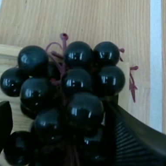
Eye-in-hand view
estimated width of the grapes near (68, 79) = 1.8 centimetres.
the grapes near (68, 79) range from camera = 9.6 centimetres.
